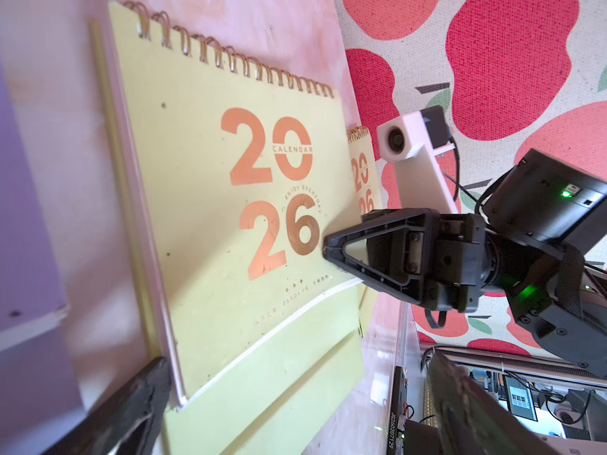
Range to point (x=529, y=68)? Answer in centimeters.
Estimated at 34.3 cm.
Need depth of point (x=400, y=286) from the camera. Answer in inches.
Point (x=400, y=286) sits about 7.0 in away.
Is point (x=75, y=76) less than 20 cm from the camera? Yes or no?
Yes.
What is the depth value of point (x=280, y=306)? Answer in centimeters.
Roughly 14.2 cm.
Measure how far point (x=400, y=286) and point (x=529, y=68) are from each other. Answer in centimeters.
I'd say 36.9 cm.
